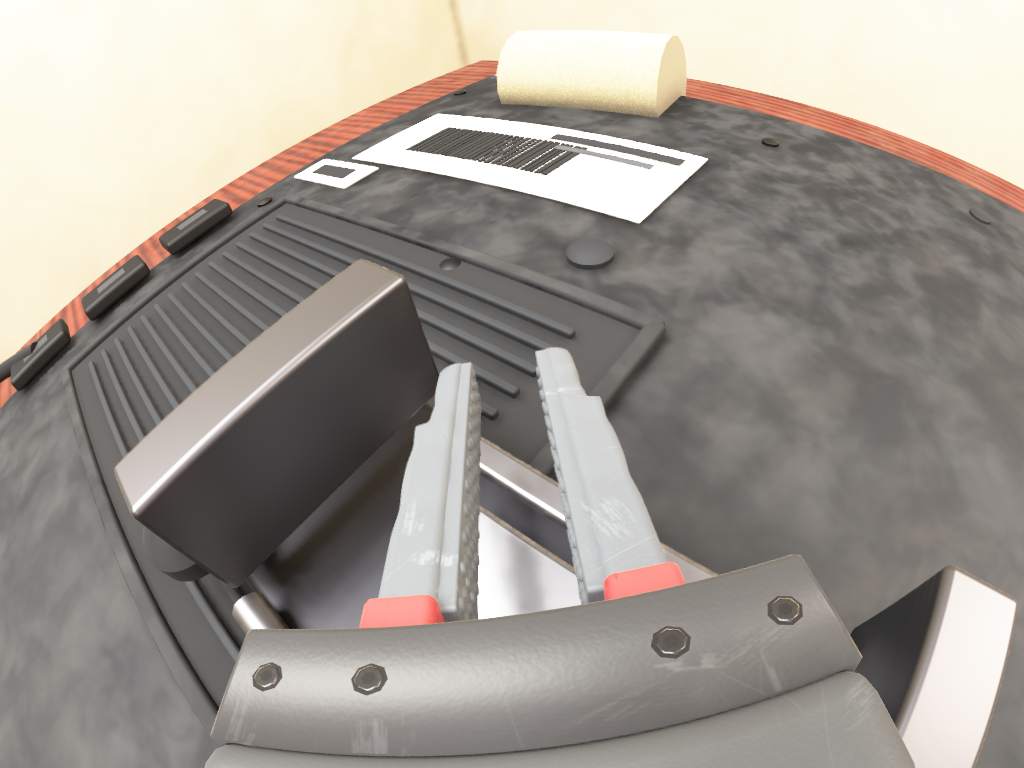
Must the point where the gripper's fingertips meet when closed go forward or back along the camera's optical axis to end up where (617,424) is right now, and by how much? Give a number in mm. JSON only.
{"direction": "forward", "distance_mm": 79}

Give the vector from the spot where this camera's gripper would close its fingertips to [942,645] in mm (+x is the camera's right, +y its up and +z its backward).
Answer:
(97, -60, 97)

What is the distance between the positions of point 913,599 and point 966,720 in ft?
0.127

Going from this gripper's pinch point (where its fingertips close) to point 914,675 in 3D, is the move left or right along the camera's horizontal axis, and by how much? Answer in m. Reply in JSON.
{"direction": "right", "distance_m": 0.088}

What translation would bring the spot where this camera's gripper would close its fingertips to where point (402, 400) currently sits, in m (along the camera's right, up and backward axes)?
(-0.041, -0.008, -0.024)

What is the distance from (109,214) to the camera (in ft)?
3.916

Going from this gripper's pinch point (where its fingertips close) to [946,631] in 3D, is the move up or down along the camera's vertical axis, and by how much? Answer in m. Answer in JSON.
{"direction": "down", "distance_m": 0.057}

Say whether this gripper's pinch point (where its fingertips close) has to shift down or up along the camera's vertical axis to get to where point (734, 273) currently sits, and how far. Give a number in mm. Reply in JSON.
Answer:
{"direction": "up", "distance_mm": 73}

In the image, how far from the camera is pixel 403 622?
2.74 inches

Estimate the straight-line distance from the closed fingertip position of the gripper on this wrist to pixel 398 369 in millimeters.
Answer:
43

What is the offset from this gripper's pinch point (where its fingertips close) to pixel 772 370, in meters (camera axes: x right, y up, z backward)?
(0.147, 0.006, -0.087)

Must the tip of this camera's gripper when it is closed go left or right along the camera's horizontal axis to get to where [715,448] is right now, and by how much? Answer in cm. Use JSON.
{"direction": "right", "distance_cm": 10.0}

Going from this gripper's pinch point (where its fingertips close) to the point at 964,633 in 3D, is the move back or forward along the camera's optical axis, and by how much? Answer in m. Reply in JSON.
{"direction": "back", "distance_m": 0.097}

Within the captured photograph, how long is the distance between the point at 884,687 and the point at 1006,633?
3.4 centimetres

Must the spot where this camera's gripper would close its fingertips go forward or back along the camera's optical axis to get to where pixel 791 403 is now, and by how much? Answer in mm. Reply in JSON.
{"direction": "forward", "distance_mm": 70}

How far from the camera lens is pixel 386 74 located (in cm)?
178.8

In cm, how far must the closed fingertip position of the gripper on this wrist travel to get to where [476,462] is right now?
4.2

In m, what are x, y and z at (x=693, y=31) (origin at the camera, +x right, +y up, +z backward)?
(0.622, 1.208, -1.349)

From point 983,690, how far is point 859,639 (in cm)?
5.5

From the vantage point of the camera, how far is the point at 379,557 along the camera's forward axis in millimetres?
184
